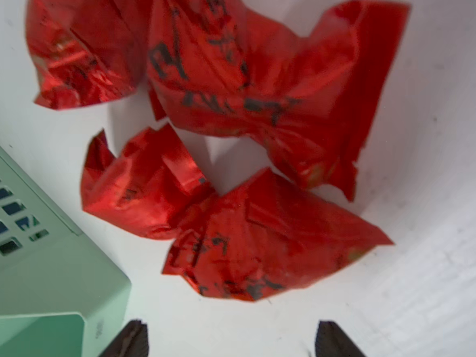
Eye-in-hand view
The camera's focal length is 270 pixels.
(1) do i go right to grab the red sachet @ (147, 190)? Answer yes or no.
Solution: No.
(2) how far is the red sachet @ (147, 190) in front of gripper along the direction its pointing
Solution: Estimated 1.7 inches.
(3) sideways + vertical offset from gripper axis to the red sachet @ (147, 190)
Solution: Move 1.3 inches left and 1.2 inches up.
